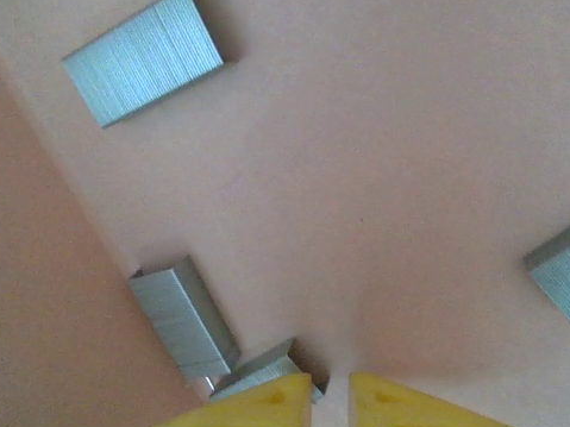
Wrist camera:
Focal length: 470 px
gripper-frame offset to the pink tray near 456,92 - 1.9 centimetres right; 5.9 centimetres up; 0.5 centimetres forward
